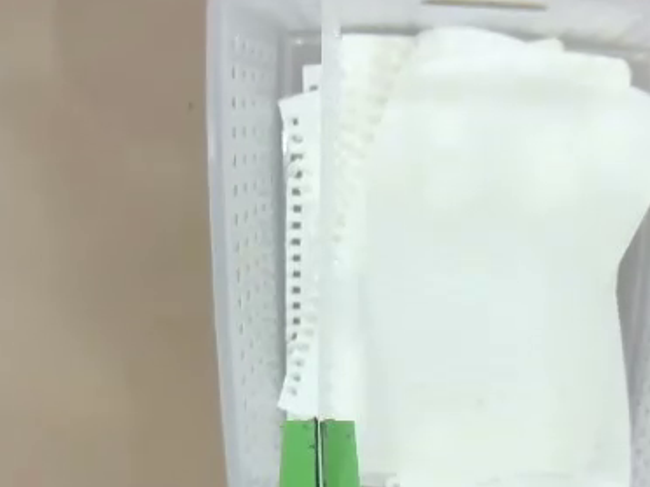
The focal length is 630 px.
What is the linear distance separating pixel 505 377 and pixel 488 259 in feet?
0.204

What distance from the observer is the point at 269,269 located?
0.304 m

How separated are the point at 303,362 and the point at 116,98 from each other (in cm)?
17.1

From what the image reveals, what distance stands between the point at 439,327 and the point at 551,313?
55mm

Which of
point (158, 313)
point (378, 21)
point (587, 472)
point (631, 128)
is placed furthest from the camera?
point (158, 313)

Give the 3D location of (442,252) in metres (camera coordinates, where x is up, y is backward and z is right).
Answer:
(-0.004, -0.295, 0.055)

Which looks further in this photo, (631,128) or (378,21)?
(378,21)

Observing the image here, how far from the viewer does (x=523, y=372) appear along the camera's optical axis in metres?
0.300

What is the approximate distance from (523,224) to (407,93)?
8.0cm

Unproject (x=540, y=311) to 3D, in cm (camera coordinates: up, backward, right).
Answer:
(-3.2, -29.1, 10.3)

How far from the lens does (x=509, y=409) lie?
306mm

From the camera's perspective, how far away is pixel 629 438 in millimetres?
291

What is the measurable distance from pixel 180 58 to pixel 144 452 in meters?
0.229

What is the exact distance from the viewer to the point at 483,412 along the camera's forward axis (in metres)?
0.309

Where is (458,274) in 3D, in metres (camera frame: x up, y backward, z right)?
(-0.014, -0.296, 0.063)

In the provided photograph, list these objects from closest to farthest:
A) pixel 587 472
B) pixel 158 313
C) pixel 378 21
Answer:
pixel 378 21 < pixel 587 472 < pixel 158 313

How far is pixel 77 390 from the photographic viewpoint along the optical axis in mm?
362

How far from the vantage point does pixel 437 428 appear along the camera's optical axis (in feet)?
1.032

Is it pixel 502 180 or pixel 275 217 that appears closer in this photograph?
pixel 502 180

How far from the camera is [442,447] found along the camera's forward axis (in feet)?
1.036

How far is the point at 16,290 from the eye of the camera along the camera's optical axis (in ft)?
1.168

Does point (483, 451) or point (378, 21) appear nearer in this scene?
point (378, 21)

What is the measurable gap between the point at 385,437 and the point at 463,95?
0.177 m
